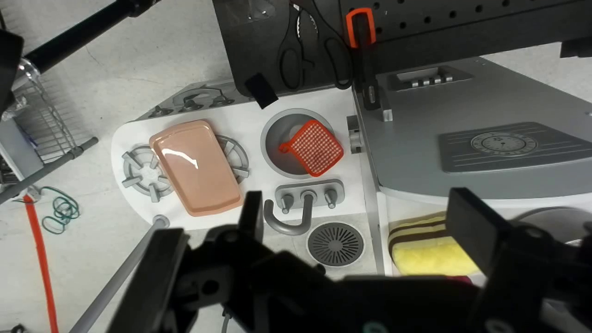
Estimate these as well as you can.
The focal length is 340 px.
> Range to the spot at (484,180), in inches? Reply in plain English.
Roughly 11.7 inches.
> Which is closer: the spot at (382,200), the spot at (75,98)? Reply in plain English.
The spot at (382,200), I think.
> If I'm looking through this camera, how far away is the spot at (281,130), in inches? Reply in plain English.
Around 29.7 inches.
> What's the camera depth reading for the spot at (343,65), in inches? Reply in plain English.
15.9 inches, roughly.
> From this vantage point, how far off is the spot at (359,317), in inches? Reply in plain English.
The spot at (359,317) sits about 2.8 inches away.
